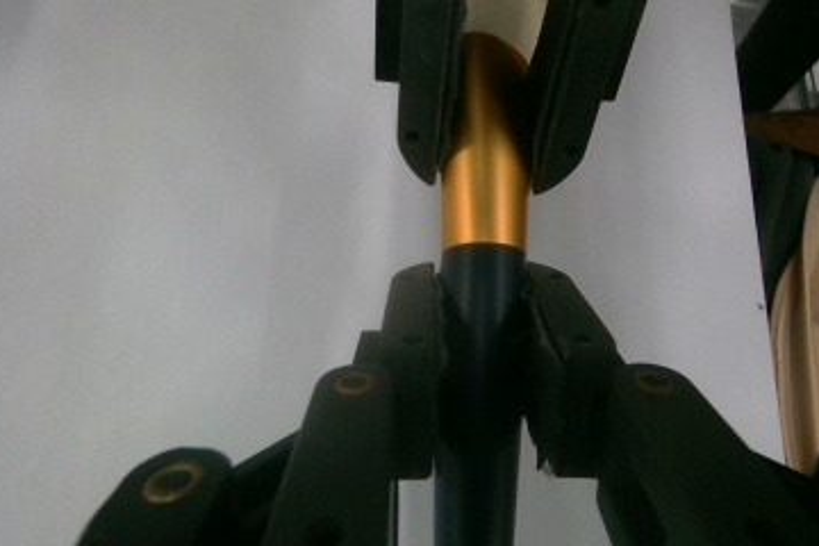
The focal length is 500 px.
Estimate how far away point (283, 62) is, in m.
0.175
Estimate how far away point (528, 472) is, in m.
0.149
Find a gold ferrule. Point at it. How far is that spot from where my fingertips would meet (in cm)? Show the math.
Where the fingertips would meet: pixel (472, 306), depth ≈ 11.4 cm
Gold ferrule: pixel (485, 169), depth ≈ 8.7 cm
Forward = object depth − fingertip depth = 8.7 − 11.4 = -2.7 cm
Right of the fingertips ≈ 0.0 cm
Down from the fingertips ≈ -2.6 cm
Total distance = √(forward² + right² + down²) = √((-2.7)² + 0.0² + (-2.6)²) = 3.7 cm
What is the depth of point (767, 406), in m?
0.167
